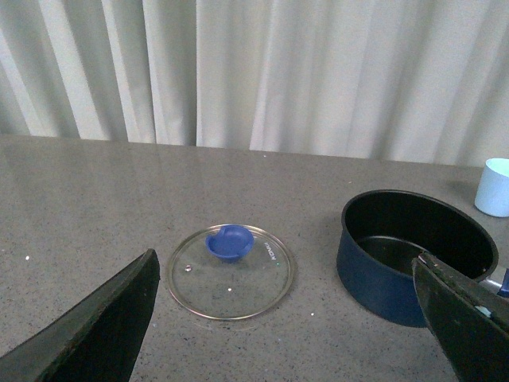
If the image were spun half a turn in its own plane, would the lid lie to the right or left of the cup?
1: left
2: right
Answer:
2
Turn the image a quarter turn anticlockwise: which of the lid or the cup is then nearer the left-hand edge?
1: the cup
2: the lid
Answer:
1
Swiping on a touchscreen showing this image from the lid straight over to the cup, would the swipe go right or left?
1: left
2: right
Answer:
2
